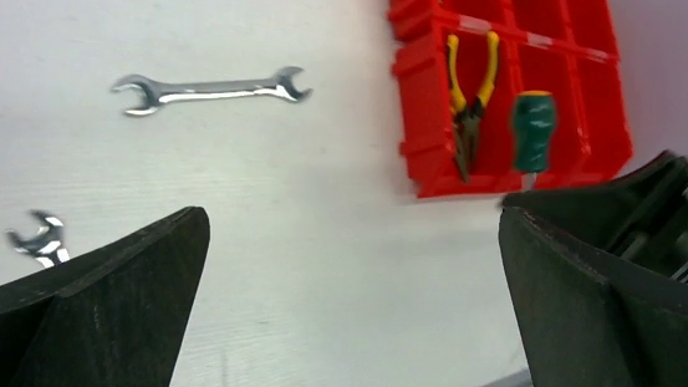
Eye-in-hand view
<question>In a sideways sweep starting at the far left edge of the camera view, does the gripper line up with the large wrench at x=159, y=95 after or before its current spot?</question>
<answer>Before</answer>
<question>After a quarter turn to the right, which edge would the small silver wrench at x=46, y=248 be closer to, the bottom or top?</question>
<answer>Top</answer>
<question>Would a hand coming straight in from the left edge of the frame pass the large wrench at x=159, y=95's horizontal position before reaching the small silver wrench at x=46, y=248's?</question>
<answer>No</answer>
